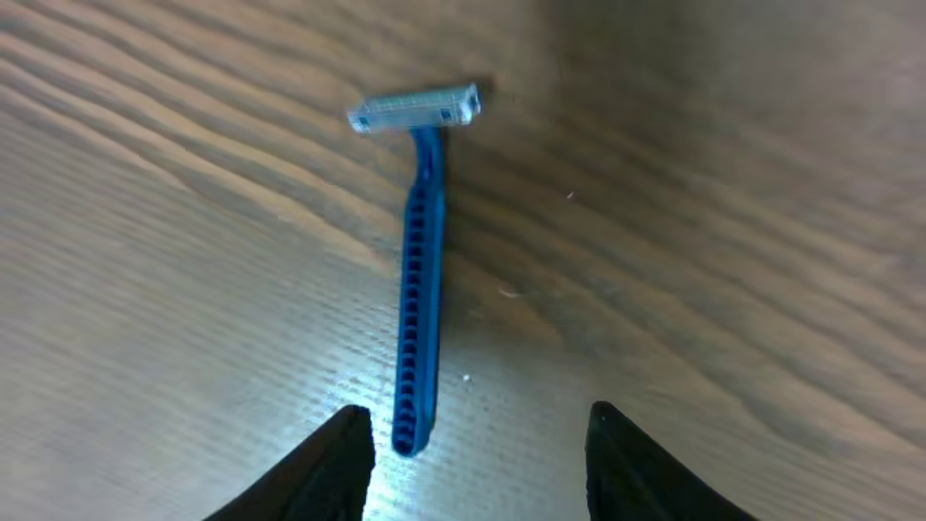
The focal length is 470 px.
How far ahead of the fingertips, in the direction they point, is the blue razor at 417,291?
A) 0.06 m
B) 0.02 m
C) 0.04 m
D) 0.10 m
A
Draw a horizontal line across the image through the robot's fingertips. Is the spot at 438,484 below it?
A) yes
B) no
A
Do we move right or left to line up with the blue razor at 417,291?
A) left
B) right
A
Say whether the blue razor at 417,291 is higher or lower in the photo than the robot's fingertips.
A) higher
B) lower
A
